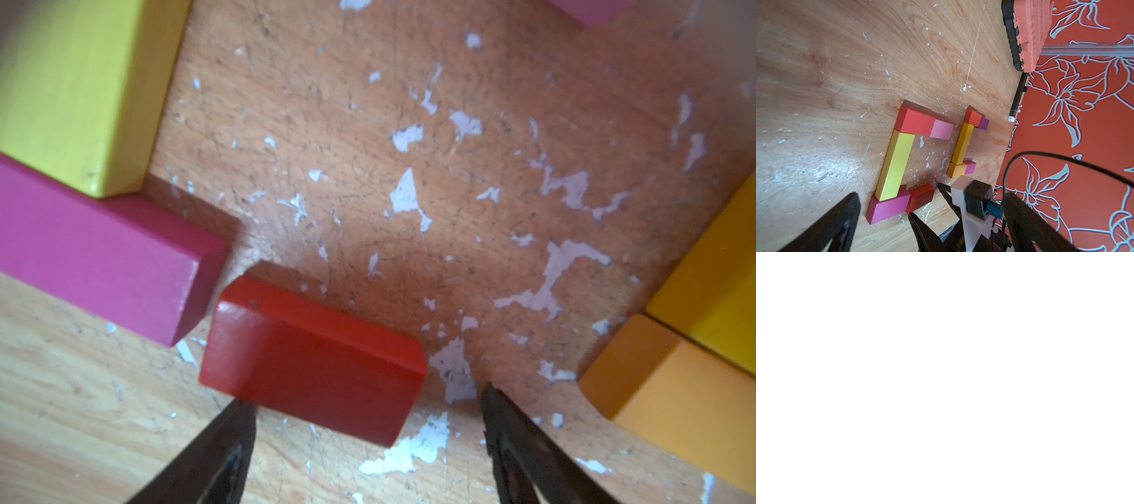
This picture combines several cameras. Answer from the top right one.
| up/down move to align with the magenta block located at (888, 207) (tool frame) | down 4 in |
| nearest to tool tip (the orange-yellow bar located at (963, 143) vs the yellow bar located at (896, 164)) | the yellow bar |
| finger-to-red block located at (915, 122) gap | 5 in |
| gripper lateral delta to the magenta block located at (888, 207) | left 2 in |
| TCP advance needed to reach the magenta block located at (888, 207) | 3 in |
